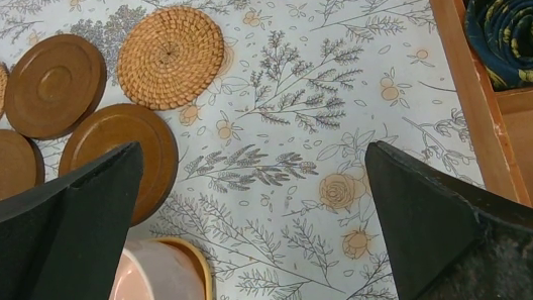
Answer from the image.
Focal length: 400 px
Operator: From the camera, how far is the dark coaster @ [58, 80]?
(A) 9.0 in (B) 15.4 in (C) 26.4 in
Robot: B
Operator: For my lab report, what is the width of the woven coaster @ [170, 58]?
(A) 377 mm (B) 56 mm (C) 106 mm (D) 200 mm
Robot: C
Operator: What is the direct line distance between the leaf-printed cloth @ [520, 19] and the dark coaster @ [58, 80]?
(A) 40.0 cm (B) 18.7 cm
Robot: A
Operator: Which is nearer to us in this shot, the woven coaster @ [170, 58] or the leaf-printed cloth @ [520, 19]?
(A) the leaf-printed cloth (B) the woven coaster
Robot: A
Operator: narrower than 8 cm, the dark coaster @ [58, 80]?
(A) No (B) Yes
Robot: A
